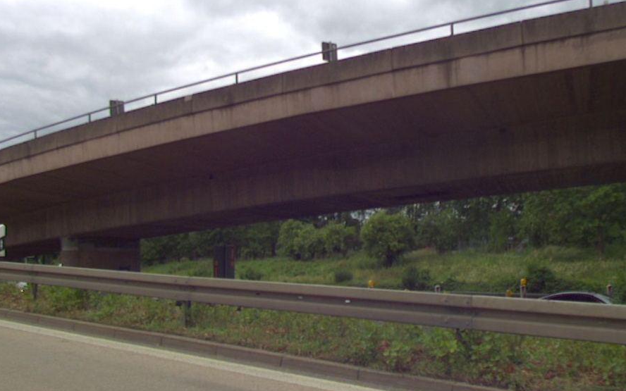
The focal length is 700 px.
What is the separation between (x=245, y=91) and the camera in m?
18.8

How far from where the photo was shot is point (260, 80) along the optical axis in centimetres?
1857

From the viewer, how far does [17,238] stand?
1262 inches

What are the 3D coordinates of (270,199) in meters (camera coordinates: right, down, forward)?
(-1.41, 0.14, 23.15)

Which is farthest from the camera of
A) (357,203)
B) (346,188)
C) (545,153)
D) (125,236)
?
(125,236)

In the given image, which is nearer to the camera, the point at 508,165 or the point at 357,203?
the point at 508,165

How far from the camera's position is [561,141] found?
1921 cm

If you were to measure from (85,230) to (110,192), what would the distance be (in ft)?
9.11

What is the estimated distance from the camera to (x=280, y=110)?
18.3 meters

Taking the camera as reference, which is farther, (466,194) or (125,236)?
(125,236)

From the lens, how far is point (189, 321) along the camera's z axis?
9.80 meters

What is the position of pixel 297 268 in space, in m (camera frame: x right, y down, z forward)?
(-1.72, 7.32, 73.00)

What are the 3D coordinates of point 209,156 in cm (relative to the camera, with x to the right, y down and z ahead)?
(-323, -120, 2180)

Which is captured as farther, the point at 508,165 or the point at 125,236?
the point at 125,236

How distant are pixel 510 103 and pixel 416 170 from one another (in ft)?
12.4

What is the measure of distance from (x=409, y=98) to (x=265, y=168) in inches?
298

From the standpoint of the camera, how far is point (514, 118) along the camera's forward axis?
744 inches

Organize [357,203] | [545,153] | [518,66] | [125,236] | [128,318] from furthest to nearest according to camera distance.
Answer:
1. [125,236]
2. [357,203]
3. [545,153]
4. [518,66]
5. [128,318]

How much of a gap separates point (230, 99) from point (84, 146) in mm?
5938

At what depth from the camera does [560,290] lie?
100 ft

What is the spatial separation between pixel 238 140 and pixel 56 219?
13257 mm

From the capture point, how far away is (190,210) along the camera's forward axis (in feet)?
81.8

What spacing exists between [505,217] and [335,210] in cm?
3957
